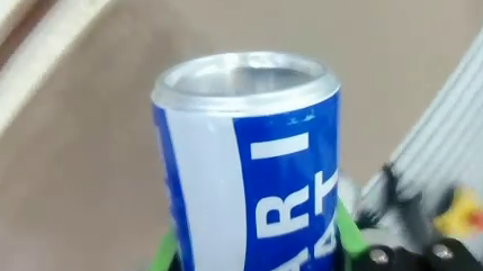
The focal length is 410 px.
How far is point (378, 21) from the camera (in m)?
0.444
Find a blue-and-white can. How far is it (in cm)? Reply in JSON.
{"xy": [248, 120], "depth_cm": 9.0}
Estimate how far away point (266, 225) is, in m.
0.097
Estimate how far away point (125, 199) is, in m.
0.392
